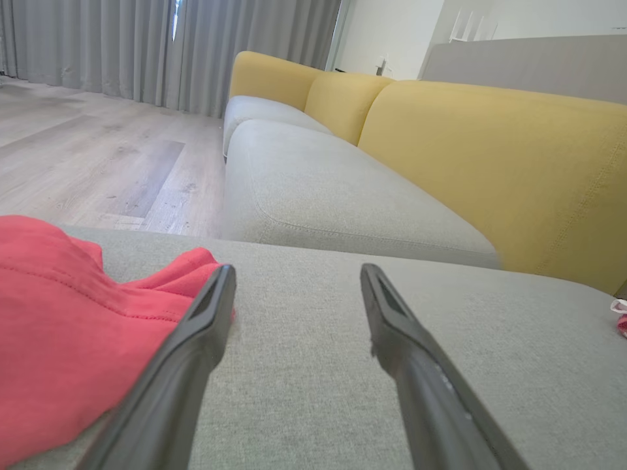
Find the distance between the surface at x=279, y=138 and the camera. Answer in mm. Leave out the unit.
1085
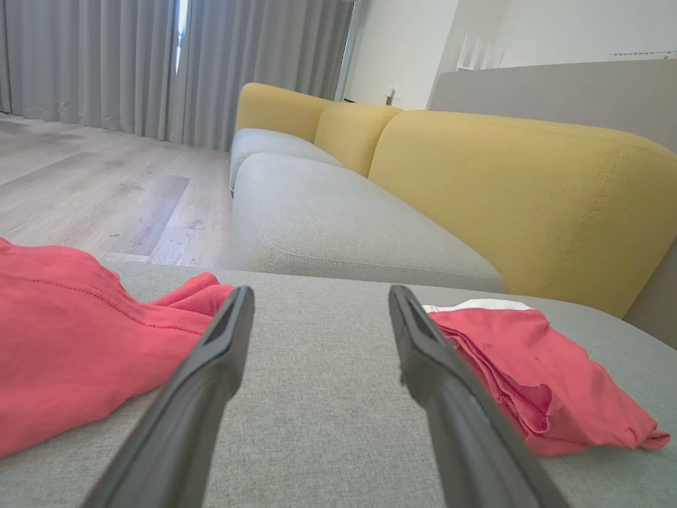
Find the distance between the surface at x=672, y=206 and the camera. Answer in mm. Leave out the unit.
725
